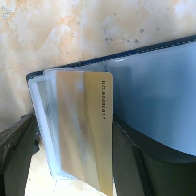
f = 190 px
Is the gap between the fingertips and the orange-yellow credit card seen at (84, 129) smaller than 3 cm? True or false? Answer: true
